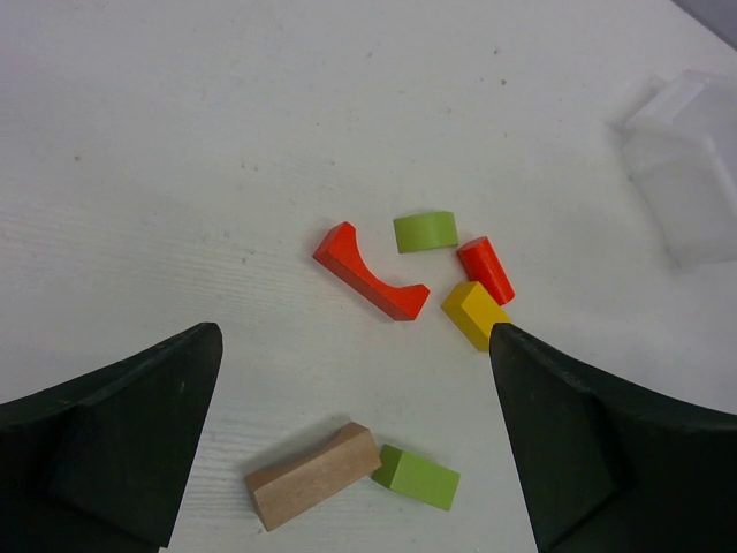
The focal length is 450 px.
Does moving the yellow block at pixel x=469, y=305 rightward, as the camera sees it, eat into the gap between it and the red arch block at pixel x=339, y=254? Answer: no
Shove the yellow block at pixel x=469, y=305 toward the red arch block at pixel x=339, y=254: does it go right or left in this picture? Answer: left
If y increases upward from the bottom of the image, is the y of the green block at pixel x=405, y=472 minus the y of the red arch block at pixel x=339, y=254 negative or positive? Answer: negative
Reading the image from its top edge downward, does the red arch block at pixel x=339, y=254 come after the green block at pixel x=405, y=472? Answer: no
